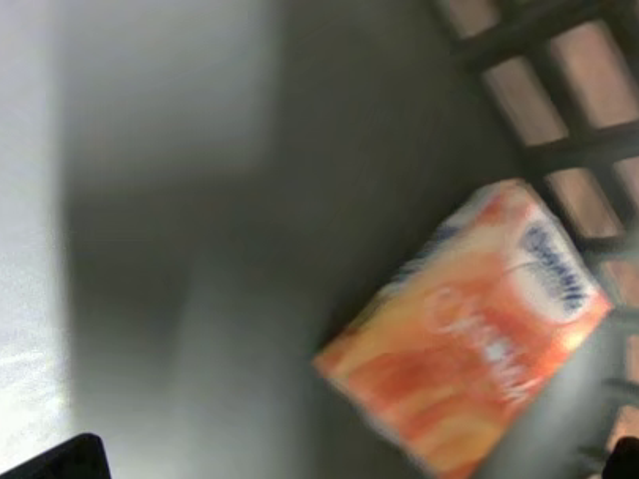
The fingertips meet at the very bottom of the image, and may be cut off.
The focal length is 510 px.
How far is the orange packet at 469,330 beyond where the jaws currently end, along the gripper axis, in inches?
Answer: Roughly 2 in.
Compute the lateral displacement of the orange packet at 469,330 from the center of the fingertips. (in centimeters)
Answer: 3 cm right, more or less.
